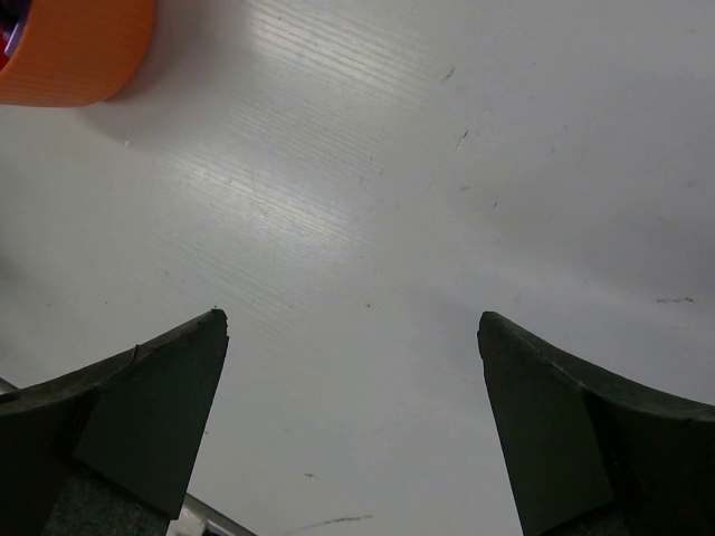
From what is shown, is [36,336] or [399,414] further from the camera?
[36,336]

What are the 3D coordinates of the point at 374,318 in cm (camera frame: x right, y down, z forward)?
(0.6, 3.6, 30.0)

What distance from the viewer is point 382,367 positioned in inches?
12.13

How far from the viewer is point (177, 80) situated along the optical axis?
0.297 meters

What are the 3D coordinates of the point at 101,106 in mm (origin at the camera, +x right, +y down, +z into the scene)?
(-194, -117, 319)

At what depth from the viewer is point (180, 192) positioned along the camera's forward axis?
31.9 cm

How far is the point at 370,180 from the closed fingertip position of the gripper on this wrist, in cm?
14.7

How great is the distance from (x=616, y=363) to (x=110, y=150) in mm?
378

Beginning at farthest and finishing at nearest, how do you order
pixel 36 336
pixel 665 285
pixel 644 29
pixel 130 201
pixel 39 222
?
pixel 36 336, pixel 39 222, pixel 130 201, pixel 665 285, pixel 644 29

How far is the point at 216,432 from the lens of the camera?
14.48 inches

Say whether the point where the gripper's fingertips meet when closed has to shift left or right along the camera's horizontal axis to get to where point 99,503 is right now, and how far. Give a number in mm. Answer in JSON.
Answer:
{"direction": "left", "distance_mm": 45}

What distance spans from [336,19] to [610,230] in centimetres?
20.0

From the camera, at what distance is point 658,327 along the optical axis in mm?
252

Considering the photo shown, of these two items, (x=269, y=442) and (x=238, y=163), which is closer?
(x=238, y=163)

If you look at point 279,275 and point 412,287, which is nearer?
point 412,287

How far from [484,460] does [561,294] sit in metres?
0.131

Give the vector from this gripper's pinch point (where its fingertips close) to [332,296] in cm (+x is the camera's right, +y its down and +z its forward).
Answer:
(-1.8, 0.3, 15.6)

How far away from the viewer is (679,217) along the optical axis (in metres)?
0.235

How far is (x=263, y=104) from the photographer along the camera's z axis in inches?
11.20

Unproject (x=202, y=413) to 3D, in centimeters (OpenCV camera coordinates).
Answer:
(-4.8, 4.4, 12.9)

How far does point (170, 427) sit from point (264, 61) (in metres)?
0.239

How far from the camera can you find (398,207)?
276mm

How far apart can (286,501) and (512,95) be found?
350 mm

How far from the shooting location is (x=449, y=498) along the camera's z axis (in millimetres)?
320

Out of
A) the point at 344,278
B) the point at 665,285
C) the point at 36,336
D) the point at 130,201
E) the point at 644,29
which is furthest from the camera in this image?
the point at 36,336

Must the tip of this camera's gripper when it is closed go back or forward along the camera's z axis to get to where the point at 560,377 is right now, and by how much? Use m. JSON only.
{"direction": "back", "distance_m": 0.062}

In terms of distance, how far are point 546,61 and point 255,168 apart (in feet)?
0.617
